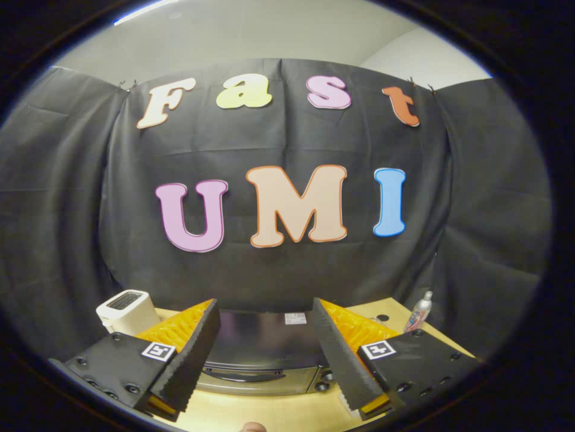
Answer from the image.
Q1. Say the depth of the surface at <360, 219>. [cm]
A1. Maybe 71.2 centimeters.

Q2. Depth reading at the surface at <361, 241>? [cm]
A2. Maybe 71.8 centimeters.

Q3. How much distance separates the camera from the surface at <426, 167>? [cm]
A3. Somewhere near 74.0 centimeters.

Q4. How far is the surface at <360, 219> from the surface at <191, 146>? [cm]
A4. About 71.1 centimeters apart.

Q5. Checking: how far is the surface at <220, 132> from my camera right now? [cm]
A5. About 64.1 centimeters.

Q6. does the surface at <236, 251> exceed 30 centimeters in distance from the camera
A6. yep

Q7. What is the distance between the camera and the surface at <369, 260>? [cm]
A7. Somewhere near 72.9 centimeters.

